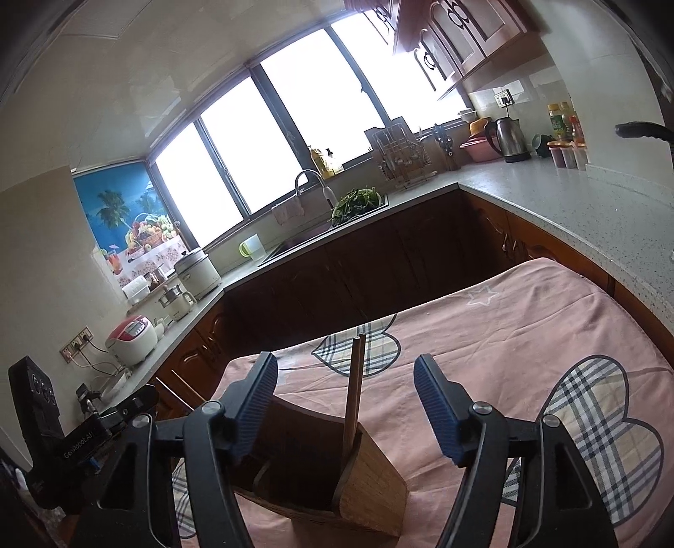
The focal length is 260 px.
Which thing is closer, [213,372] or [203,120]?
[213,372]

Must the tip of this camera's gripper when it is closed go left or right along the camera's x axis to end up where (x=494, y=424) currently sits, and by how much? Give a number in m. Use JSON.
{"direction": "right", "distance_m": 0.047}

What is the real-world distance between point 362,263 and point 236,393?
48.79 inches

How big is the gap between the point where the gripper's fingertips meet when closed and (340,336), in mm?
408

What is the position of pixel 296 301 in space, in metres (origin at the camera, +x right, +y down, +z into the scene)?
(-0.260, 0.070, 1.459)

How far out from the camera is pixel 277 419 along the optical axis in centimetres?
18.0

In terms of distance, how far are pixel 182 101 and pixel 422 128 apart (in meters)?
1.95

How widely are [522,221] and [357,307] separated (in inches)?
39.56

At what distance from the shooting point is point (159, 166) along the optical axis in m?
1.89

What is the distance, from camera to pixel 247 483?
17.8 centimetres

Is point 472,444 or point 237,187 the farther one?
point 237,187

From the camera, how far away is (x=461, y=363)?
0.33 meters

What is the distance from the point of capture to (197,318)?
1.23 metres

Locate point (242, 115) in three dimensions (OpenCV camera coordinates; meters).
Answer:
(-0.822, -1.417, 1.656)

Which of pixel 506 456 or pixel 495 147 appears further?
pixel 495 147

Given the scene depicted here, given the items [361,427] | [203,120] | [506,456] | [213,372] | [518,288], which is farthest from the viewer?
[203,120]

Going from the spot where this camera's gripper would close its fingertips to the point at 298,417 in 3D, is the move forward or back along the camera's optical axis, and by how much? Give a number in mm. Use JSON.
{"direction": "forward", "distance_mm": 45}

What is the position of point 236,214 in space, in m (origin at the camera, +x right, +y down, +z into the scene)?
(-0.927, -0.648, 2.063)

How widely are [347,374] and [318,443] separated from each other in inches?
9.93

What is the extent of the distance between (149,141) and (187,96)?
62.4cm

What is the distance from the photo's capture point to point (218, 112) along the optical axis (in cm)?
164.8

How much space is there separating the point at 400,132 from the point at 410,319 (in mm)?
1323

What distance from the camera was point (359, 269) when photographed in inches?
52.12

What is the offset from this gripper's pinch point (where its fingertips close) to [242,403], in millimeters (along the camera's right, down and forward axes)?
(-36, 3, -51)

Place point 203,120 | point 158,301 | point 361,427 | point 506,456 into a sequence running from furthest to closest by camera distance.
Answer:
point 203,120
point 158,301
point 361,427
point 506,456

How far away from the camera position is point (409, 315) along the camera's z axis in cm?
48.2

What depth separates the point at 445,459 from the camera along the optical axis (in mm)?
221
